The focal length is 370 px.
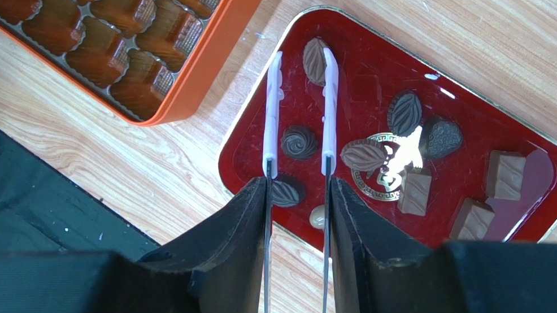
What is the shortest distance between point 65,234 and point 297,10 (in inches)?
12.07

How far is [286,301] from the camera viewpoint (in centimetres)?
33.2

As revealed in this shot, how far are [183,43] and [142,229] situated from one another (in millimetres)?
176

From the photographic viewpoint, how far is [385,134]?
28.2cm

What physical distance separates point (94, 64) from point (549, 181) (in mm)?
363

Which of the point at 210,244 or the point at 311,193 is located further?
the point at 311,193

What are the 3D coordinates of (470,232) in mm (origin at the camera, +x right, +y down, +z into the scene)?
(145, 57, 268)

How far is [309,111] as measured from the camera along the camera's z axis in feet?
0.96

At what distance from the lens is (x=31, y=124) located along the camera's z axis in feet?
1.17

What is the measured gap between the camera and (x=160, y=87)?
0.31 meters

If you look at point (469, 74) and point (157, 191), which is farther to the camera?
point (157, 191)

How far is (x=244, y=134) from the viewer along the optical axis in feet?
1.00

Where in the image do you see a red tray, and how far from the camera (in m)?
(364, 77), 0.278 m

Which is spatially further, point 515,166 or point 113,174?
point 113,174

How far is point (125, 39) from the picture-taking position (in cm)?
26.5

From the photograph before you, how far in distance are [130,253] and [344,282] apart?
1.067ft

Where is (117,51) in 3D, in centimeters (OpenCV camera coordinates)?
(-13.1, -8.7, 30.1)

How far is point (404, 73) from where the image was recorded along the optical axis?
0.27m
